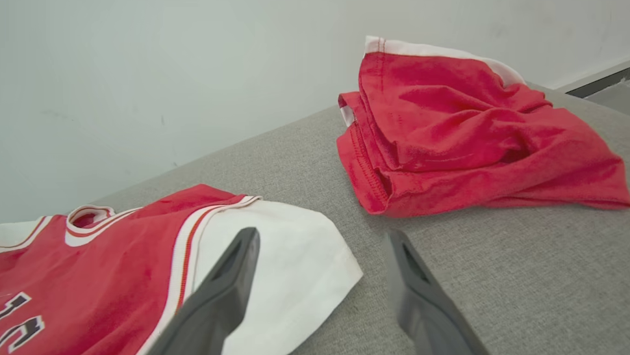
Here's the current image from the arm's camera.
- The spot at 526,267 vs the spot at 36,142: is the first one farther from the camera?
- No.
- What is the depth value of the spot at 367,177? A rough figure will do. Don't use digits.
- Two hundred seven millimetres.
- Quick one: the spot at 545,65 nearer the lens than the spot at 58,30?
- No.
